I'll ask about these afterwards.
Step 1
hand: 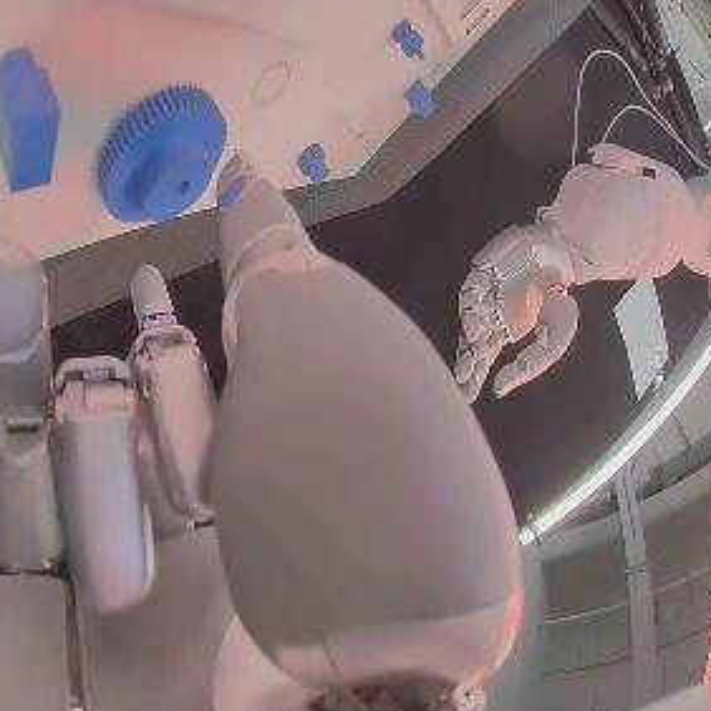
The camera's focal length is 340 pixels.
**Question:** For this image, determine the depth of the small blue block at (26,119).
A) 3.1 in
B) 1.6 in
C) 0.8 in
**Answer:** B) 1.6 in

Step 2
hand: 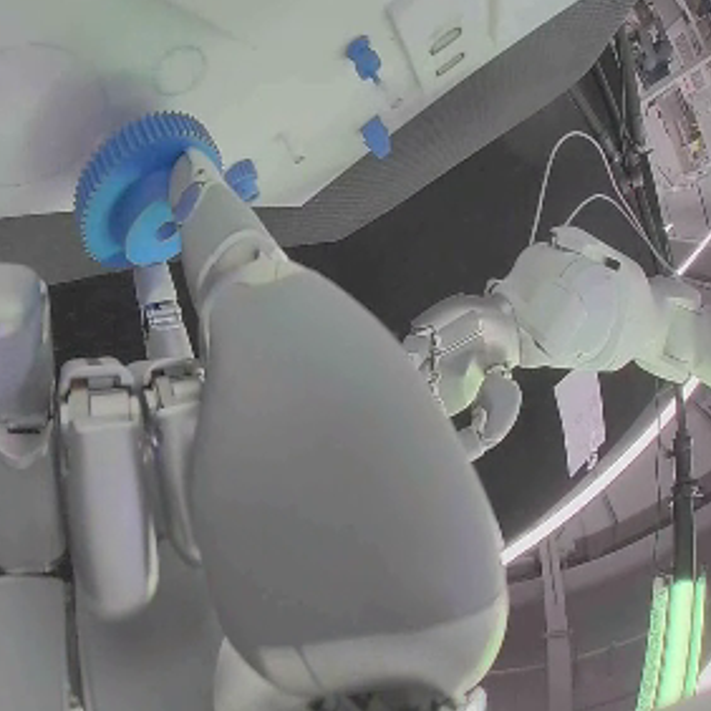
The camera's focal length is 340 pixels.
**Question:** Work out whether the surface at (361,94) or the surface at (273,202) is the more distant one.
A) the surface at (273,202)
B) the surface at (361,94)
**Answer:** A) the surface at (273,202)

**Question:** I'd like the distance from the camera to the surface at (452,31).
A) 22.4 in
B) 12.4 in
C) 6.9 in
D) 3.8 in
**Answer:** C) 6.9 in

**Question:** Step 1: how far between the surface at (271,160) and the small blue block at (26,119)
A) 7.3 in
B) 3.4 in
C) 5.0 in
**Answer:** A) 7.3 in

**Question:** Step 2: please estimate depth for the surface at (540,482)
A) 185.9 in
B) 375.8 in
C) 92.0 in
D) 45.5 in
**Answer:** D) 45.5 in

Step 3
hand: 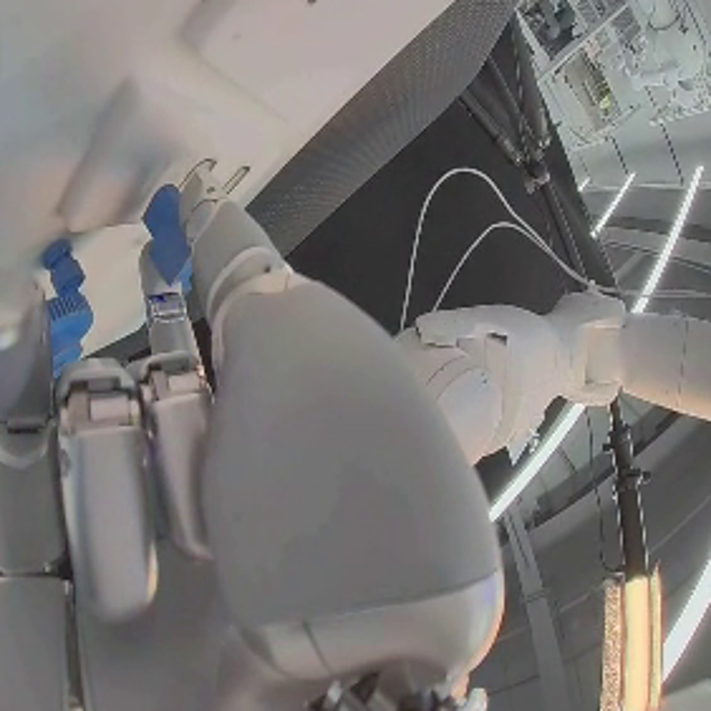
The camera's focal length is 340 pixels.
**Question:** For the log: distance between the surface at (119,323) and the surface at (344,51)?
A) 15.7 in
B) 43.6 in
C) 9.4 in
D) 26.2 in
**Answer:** C) 9.4 in

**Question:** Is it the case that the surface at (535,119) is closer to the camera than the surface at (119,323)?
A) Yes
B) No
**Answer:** B) No

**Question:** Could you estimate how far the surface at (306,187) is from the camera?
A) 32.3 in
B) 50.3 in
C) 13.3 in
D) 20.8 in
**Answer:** C) 13.3 in

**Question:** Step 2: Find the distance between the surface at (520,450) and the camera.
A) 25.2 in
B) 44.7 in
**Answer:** B) 44.7 in

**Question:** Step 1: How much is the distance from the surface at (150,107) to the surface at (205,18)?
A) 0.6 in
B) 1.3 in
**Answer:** B) 1.3 in

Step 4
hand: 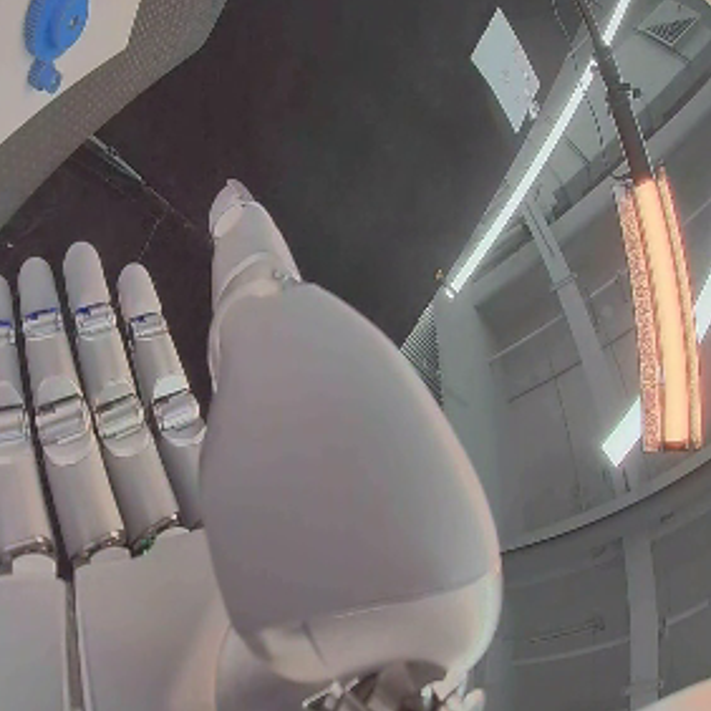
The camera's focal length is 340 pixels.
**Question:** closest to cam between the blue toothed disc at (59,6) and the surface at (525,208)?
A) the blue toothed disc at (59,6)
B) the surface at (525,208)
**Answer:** A) the blue toothed disc at (59,6)

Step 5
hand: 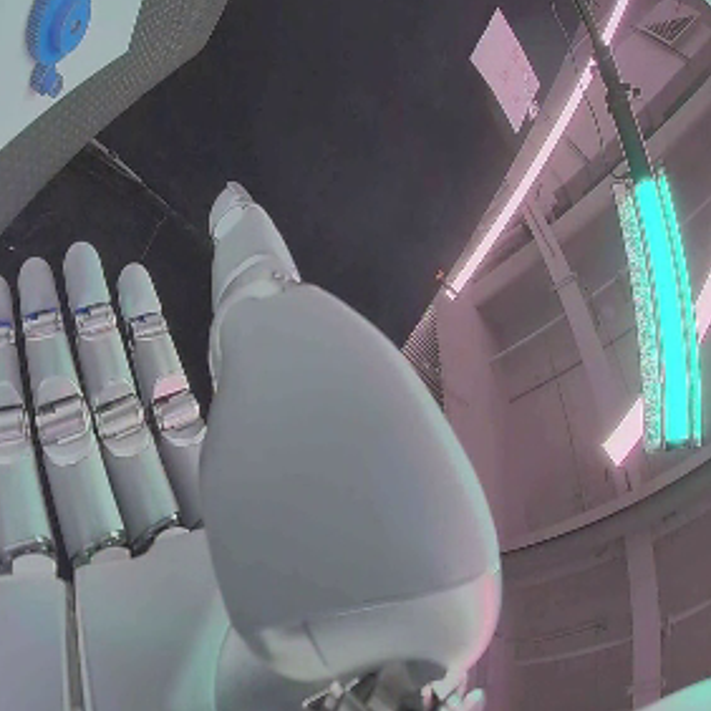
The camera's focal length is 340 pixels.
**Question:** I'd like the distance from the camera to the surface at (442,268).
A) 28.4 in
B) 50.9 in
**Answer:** B) 50.9 in

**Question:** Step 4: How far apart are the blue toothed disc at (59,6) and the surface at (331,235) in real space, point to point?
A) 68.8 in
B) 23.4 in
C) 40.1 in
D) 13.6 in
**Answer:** C) 40.1 in

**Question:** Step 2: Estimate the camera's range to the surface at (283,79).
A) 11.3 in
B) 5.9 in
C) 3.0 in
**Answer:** B) 5.9 in

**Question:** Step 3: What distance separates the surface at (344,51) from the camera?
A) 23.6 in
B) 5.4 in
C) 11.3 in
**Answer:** B) 5.4 in

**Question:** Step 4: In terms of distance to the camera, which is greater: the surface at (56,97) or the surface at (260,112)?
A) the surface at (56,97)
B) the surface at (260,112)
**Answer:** B) the surface at (260,112)

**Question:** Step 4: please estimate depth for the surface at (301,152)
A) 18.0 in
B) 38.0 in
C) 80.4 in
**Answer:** B) 38.0 in

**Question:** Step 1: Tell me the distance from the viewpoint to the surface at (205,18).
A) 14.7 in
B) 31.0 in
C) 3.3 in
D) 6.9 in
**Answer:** C) 3.3 in

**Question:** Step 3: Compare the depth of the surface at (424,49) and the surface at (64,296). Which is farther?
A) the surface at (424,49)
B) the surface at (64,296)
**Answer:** A) the surface at (424,49)

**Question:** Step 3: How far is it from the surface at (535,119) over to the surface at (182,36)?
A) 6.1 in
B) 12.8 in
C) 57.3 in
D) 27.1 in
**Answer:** D) 27.1 in

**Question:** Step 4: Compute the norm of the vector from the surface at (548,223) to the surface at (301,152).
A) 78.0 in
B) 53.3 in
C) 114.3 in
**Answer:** C) 114.3 in

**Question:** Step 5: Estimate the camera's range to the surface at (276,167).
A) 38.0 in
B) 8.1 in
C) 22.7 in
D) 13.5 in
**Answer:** A) 38.0 in

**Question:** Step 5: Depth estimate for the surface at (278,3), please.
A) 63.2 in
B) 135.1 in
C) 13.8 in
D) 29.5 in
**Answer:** D) 29.5 in

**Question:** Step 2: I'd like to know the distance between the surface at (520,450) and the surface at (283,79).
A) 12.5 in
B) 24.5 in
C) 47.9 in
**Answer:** C) 47.9 in

